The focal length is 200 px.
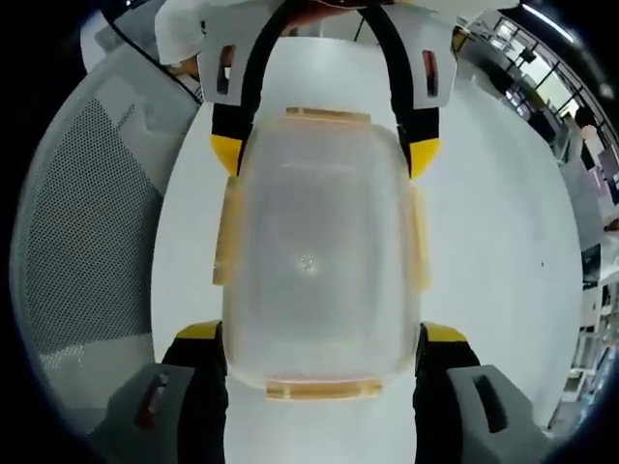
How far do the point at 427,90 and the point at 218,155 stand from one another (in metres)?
0.13

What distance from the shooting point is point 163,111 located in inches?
6.78

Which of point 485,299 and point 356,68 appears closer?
point 485,299

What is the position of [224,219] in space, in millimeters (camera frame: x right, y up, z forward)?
(-52, 9, 108)

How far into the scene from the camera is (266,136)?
0.12 m

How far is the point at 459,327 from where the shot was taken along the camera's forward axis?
6.59 inches

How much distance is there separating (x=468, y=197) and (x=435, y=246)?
0.318 ft

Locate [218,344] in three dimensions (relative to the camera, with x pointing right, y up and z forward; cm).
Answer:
(-4.5, -5.0, 7.6)

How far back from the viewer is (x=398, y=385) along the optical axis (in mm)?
149

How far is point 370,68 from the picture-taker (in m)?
0.27

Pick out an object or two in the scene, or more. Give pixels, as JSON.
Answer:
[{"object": "chair", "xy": [87, 242]}]

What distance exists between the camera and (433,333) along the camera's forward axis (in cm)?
8.4

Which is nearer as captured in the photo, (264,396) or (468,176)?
(264,396)

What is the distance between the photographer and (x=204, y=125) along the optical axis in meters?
0.20

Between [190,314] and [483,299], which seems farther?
[483,299]

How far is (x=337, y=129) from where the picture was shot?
0.433 ft

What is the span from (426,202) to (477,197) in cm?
10.0

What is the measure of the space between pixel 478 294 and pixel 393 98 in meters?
0.23
